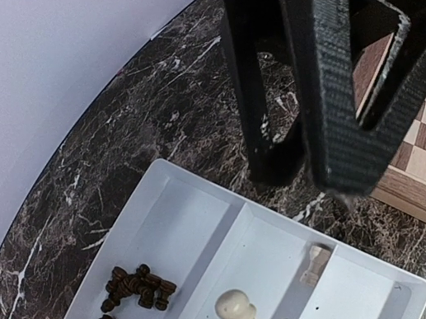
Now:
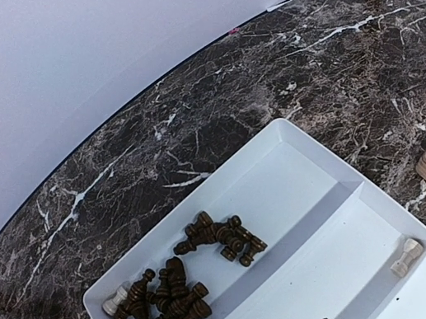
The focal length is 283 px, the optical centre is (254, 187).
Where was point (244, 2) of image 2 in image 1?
[124, 38]
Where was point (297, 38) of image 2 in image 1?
[176, 62]
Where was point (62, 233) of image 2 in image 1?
[16, 313]
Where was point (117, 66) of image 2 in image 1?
[21, 141]
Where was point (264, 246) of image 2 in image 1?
[173, 287]
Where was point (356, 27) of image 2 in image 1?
hidden
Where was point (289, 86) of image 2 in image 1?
[173, 117]
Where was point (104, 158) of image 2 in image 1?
[31, 234]
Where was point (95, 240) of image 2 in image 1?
[43, 313]
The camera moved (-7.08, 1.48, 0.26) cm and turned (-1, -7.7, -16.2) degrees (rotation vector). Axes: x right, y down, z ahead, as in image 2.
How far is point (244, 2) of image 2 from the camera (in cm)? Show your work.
Same point in image 1: (124, 38)
Lens distortion: too large to triangulate
Depth ≈ 42.7 cm
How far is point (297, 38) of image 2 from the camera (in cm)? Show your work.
Same point in image 1: (176, 62)
Lens distortion: too large to triangulate
Depth ≈ 38.0 cm
